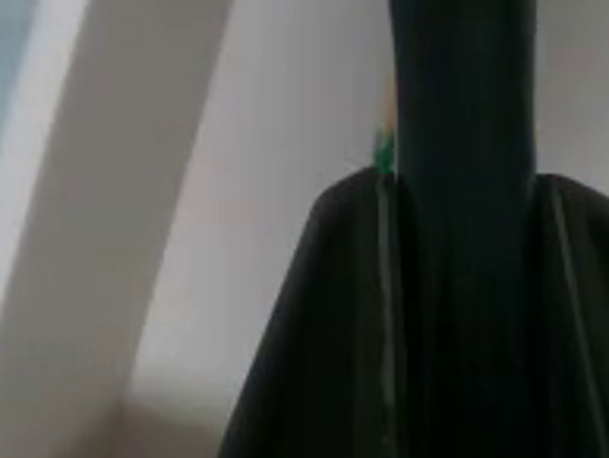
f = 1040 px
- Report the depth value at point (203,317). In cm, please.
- Looks like 48.7 cm.
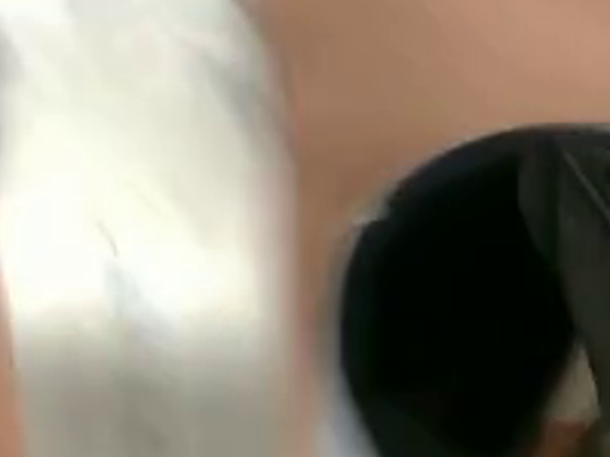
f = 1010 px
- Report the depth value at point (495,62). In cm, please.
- Looks like 63.5 cm.
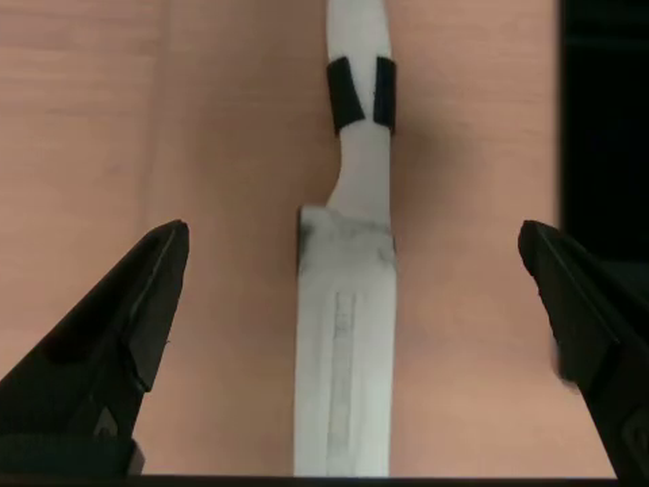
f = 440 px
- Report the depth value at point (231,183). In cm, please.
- Looks like 22.6 cm.
